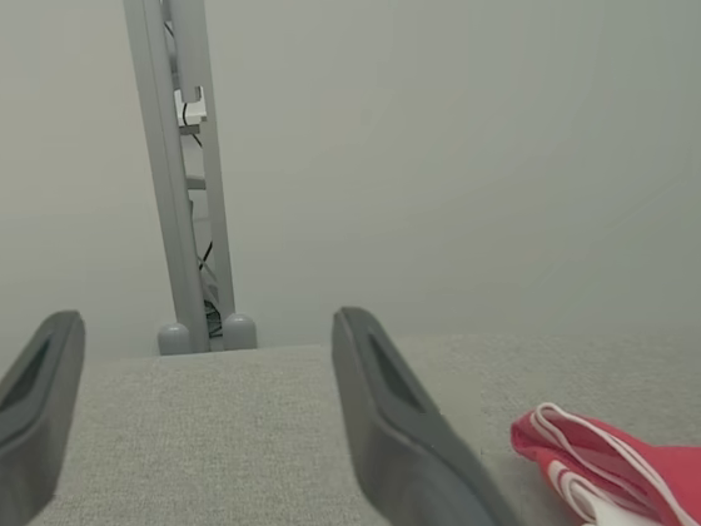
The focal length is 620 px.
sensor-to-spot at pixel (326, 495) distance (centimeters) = 27.4
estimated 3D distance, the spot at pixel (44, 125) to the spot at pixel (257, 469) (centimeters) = 44.9
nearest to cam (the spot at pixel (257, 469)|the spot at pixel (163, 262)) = spot at pixel (257, 469)
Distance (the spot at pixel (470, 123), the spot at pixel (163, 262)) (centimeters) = 34.5
